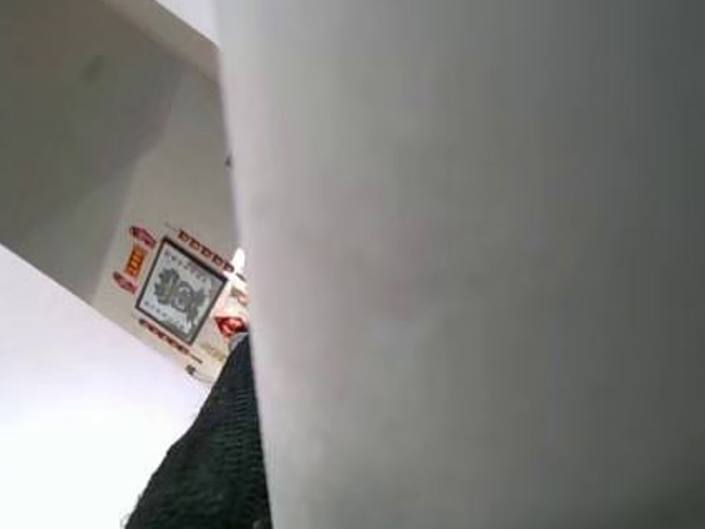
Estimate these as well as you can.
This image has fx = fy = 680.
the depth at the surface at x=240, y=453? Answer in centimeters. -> around 7.0 centimeters
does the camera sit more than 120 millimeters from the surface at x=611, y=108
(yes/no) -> no
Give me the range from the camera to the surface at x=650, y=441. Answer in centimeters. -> around 5.9 centimeters
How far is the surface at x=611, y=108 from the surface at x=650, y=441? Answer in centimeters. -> around 3.0 centimeters
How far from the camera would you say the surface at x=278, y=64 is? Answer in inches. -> around 2.4 inches
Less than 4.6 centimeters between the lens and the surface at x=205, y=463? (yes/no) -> no
